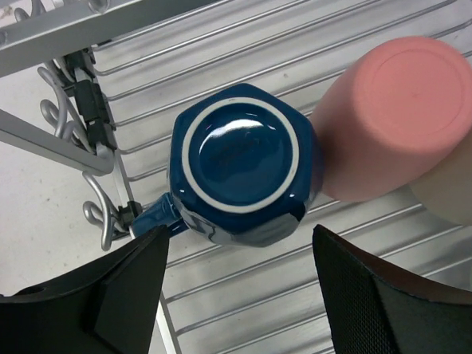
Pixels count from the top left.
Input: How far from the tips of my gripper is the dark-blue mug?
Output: Around 38 mm.
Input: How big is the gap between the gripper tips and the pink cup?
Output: Around 87 mm.
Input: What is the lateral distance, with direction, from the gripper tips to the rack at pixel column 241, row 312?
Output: 1 mm right.
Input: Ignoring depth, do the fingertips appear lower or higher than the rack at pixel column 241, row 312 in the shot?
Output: Higher.
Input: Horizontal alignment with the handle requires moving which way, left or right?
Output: Left.
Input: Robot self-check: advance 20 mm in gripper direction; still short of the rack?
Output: No.
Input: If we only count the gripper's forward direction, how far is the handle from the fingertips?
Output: Around 16 mm.
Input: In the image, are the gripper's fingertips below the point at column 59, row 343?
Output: No.
